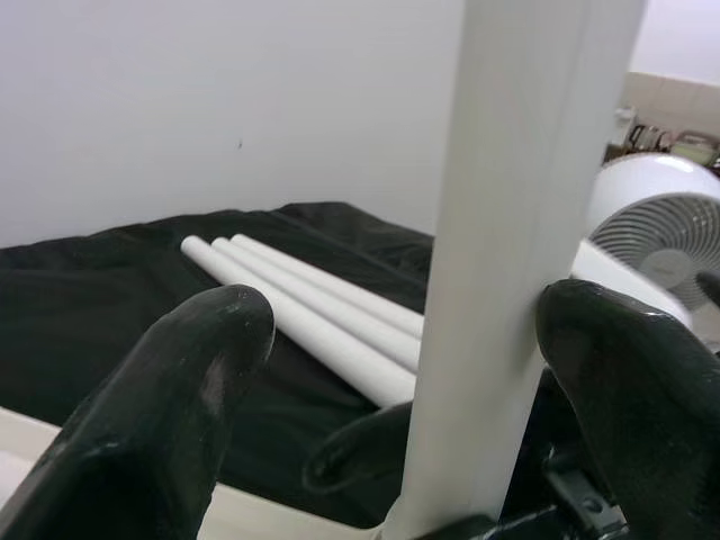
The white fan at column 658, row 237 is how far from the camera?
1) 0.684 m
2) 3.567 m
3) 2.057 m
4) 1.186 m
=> 1
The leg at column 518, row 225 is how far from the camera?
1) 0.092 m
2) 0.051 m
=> 1
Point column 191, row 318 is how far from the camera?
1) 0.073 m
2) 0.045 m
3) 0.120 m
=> 1
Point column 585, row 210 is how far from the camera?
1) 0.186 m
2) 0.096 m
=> 2
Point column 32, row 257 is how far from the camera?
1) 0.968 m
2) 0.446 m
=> 2
